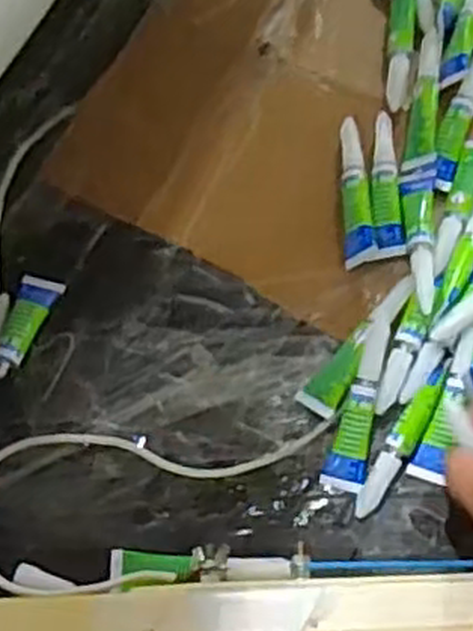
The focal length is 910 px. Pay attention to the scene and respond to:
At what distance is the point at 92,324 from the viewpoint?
455 millimetres

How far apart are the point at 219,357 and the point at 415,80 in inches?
6.98

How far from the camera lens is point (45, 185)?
1.595 ft

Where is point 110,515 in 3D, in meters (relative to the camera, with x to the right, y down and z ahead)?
(-0.057, 0.091, 0.416)

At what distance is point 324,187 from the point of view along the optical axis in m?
0.465

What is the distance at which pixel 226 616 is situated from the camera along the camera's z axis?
14.16 inches

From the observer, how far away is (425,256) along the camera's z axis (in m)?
0.433

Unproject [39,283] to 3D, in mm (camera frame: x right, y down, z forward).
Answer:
(-95, -14, 464)

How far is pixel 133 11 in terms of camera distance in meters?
0.525

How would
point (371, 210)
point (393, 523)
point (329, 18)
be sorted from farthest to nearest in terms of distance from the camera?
point (329, 18) → point (371, 210) → point (393, 523)

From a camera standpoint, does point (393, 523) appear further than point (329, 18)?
No

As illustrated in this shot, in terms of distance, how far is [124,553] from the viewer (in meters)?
0.407

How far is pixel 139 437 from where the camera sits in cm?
43.0

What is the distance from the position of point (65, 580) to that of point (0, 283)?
15.1 centimetres

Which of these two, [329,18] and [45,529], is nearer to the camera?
[45,529]

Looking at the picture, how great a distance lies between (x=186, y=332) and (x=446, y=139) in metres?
0.164

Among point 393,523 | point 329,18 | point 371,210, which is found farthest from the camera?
point 329,18

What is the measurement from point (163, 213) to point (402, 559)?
21.0cm

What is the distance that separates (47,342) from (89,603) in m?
0.137

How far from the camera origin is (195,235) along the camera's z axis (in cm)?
47.0

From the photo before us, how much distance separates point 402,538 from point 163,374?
0.451ft

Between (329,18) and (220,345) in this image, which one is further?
(329,18)

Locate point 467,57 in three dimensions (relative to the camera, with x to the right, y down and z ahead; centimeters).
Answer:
(12.0, -13.2, 47.5)
